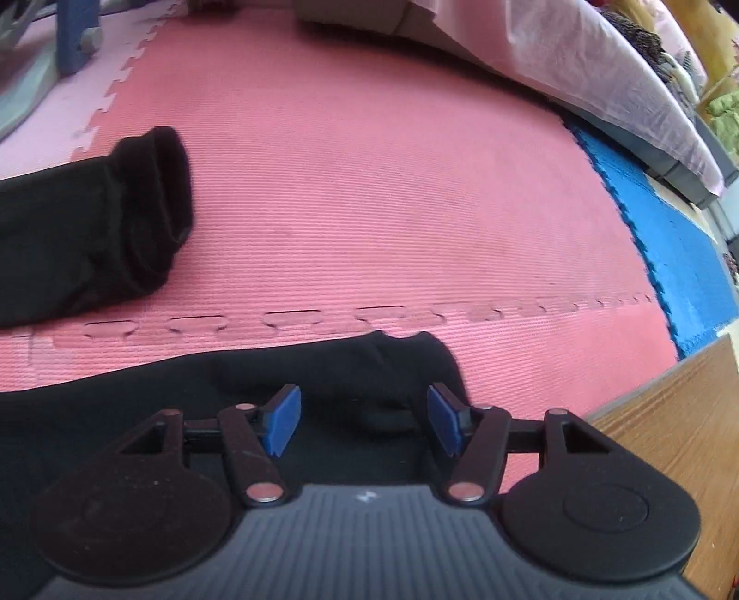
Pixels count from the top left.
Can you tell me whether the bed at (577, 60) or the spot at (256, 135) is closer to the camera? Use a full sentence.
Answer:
Weighing the bed at (577, 60) against the spot at (256, 135) for camera distance, the nearer is the spot at (256, 135).
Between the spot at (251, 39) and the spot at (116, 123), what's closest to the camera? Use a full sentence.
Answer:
Depth-wise, of the spot at (251, 39) and the spot at (116, 123), the nearer is the spot at (116, 123).
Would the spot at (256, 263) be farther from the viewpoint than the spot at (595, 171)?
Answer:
No.
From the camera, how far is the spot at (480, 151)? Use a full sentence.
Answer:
In camera coordinates, the spot at (480, 151) has a depth of 0.412 m.
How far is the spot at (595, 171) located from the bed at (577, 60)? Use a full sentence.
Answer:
The spot at (595, 171) and the bed at (577, 60) are 0.260 m apart.
